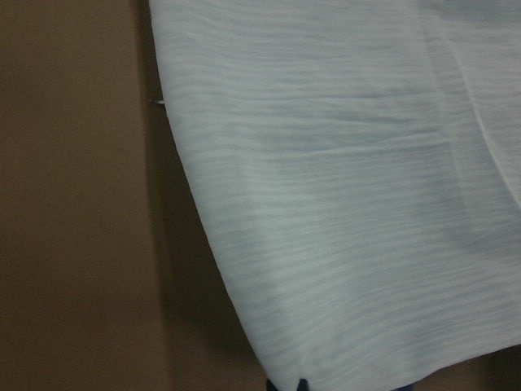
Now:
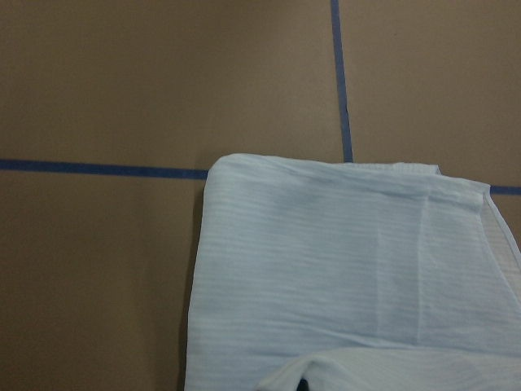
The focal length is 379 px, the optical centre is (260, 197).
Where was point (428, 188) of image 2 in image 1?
out of view
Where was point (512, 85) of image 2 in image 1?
out of view
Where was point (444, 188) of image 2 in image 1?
out of view
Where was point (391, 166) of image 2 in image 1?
out of view
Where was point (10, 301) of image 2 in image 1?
out of view
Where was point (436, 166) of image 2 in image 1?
out of view
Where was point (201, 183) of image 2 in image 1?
out of view
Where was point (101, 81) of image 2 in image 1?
out of view
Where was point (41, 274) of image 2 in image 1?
out of view
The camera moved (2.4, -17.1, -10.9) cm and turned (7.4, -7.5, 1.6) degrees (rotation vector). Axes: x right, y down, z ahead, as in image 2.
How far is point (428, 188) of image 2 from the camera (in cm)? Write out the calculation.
Same point in image 1: out of view, so can't triangulate
Depth by eye ≈ 38.9 cm
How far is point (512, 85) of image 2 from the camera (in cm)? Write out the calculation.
Same point in image 1: out of view, so can't triangulate
Depth by eye ≈ 45.6 cm
